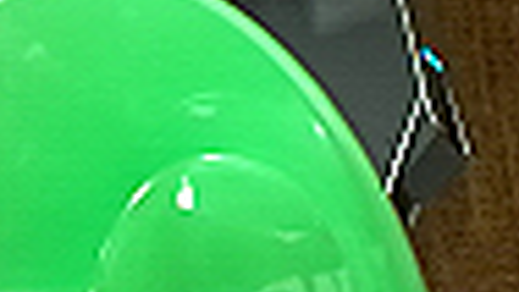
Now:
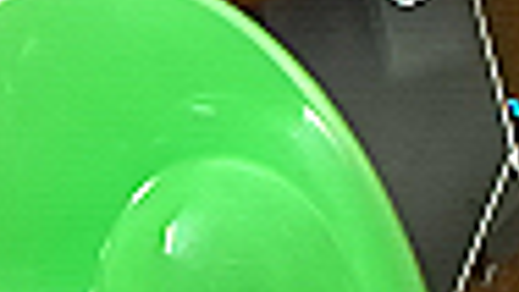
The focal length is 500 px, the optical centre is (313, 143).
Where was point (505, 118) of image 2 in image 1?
[417, 68]
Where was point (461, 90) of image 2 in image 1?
[375, 39]
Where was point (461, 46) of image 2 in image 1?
out of view
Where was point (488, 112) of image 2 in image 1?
[399, 58]
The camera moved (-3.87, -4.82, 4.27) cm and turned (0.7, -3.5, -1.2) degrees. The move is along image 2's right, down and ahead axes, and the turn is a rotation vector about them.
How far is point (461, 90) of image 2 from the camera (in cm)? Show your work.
Same point in image 1: (375, 39)
Lens distortion: small
Without the rotation = (375, 39) rotated by (-0.7, 3.5, 1.2) degrees = (408, 46)
Disparity in x = 408 − 461 = -53 px
Pixels from centre = 408 − 313 = 95 px
Depth = (focal length × move right − pixels from centre × move ahead) ÷ disparity = (500 × (-3.87) − 95 × 4.27) ÷ (-53) = (-1935 − 405.65) ÷ (-53) = -2340.65 ÷ (-53) = 44.2 cm
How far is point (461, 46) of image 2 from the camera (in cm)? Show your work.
Same point in image 1: out of view, so can't triangulate
Depth ≈ 45.7 cm
